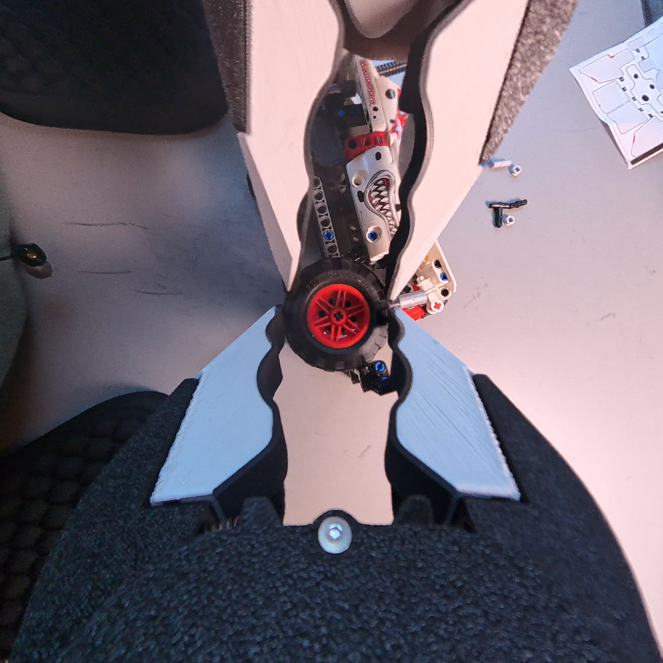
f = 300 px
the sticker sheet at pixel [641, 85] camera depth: 27 cm
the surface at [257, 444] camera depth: 7 cm
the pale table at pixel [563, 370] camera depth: 25 cm
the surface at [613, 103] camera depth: 27 cm
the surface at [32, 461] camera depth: 20 cm
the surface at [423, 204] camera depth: 11 cm
